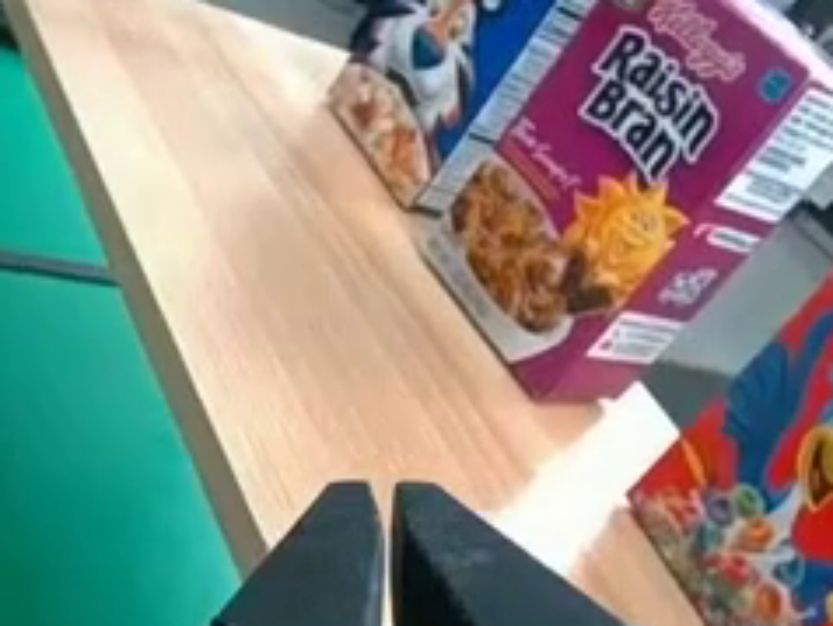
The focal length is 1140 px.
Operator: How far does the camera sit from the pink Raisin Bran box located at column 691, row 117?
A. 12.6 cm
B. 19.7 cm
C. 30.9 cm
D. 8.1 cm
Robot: C
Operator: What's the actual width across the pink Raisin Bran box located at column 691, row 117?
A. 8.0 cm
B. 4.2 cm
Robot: A
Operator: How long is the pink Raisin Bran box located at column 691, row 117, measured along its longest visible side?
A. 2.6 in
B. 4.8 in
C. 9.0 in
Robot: B
